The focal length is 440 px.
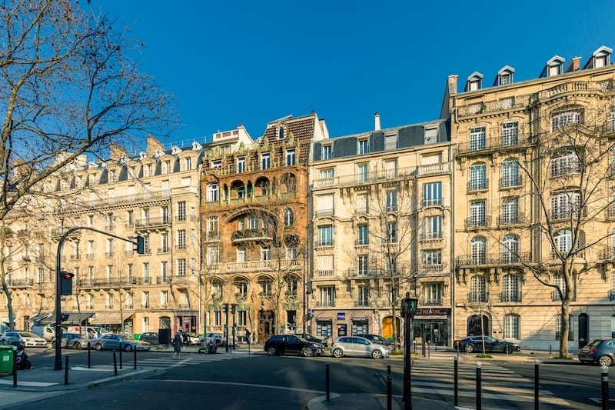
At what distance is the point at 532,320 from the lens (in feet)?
106

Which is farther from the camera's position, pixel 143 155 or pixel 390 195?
pixel 143 155

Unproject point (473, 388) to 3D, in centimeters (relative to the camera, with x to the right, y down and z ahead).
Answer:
(483, 533, 1290)

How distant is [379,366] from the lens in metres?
18.9

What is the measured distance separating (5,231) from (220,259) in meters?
19.0

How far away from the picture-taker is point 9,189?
37.1 ft

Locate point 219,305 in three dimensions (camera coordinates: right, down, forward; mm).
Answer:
(-8377, 9511, 42312)

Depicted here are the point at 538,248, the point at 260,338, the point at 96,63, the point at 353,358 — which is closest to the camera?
the point at 96,63

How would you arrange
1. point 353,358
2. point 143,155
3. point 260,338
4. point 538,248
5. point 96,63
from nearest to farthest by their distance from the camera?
point 96,63 → point 353,358 → point 538,248 → point 260,338 → point 143,155

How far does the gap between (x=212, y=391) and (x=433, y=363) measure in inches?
483

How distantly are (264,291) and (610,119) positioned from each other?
3060 centimetres

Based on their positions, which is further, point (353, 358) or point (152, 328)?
point (152, 328)

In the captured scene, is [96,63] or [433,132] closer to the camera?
[96,63]

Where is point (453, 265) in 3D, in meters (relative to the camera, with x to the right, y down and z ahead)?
(11.50, 4.73, 35.09)

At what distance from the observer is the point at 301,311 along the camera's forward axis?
40000 millimetres

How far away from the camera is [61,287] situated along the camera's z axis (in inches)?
659

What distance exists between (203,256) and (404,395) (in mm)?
36949

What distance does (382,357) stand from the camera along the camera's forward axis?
949 inches

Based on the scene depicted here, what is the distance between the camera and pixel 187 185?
4600cm

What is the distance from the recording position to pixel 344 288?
38500mm

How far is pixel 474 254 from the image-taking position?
3481 cm

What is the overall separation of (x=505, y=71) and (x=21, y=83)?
3664 centimetres

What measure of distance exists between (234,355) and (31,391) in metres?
13.7
